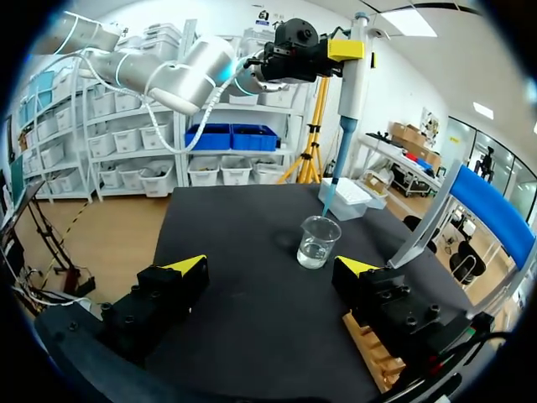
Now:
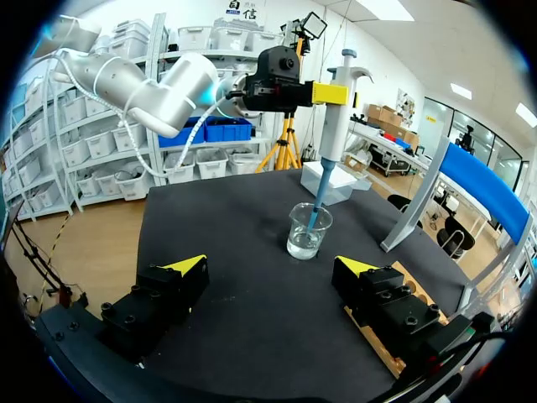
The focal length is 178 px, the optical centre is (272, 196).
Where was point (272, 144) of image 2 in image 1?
[296, 157]
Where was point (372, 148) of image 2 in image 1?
[394, 167]
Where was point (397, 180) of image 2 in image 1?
[417, 202]
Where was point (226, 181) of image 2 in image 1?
[247, 189]
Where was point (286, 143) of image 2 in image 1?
[310, 157]
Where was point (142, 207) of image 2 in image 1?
[163, 205]
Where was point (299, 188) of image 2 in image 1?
[315, 202]
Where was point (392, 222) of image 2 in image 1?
[401, 242]
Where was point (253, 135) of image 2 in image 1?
[278, 147]
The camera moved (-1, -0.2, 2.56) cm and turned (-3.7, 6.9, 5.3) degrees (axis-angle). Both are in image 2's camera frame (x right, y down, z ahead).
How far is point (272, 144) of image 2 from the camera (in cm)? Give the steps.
Same point in image 1: (296, 157)
Lens distortion: small
Corrected for the turn = (296, 157) rotated by (3.7, -6.9, -5.3) degrees = (270, 144)
Disparity in x = 270 - 272 = -2 px, too small to triangulate
Estimated depth: about 176.7 cm
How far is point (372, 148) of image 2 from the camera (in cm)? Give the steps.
Same point in image 1: (394, 167)
Lens distortion: too large to triangulate
Estimated depth: about 289.4 cm
